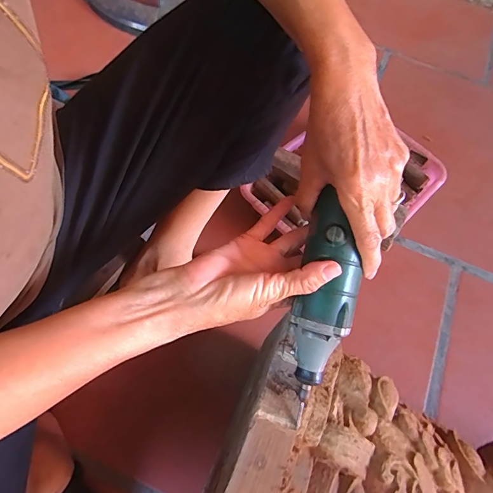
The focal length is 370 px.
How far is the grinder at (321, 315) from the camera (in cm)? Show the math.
Edge pixels: (343, 211), (298, 415)
Real size: about 18.3 cm
Size in the image = sqrt((343 - 298)^2 + (415 - 211)^2) = 209 px
Depth = focal length * real size / size in the image = 370 * 18.3 / 209 = 32.4 cm
